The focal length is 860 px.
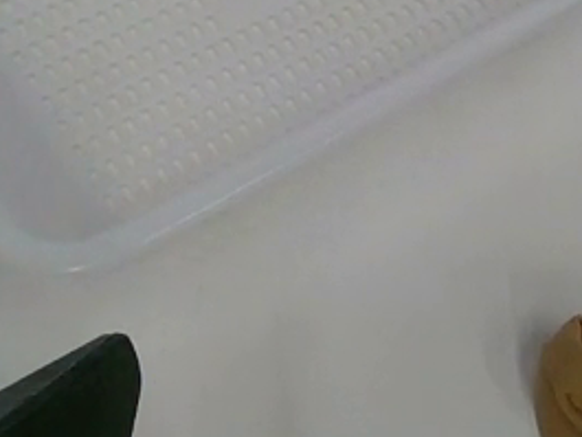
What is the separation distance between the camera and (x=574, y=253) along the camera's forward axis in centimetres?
42.2

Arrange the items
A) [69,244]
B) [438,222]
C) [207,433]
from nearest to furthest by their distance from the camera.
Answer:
[69,244] → [207,433] → [438,222]

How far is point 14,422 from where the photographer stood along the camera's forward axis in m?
0.109

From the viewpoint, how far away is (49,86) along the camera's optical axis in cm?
45.5

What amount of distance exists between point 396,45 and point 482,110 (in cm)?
5.9

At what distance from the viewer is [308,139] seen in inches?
13.09

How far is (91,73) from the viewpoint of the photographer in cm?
45.9

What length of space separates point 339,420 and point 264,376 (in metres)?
0.040

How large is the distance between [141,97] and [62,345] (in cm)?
13.2

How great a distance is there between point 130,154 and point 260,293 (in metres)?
0.096

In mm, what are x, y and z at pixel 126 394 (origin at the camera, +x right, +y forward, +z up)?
(-28, 151, -30)

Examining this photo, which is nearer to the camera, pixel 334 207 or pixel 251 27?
pixel 334 207

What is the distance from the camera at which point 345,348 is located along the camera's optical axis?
40.4cm

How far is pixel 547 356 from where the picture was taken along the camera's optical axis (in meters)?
0.375

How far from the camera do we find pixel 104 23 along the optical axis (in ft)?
1.550

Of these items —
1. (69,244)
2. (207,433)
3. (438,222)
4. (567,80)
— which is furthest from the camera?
(567,80)

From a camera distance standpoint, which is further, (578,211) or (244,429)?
(578,211)

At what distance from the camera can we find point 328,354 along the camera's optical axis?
40.3cm

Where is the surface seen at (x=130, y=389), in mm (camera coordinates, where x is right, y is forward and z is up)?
(-28, 155, -30)

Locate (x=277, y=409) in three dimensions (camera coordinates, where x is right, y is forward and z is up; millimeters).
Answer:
(-5, 393, -88)

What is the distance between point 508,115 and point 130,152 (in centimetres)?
19.7

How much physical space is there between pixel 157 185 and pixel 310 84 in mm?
96
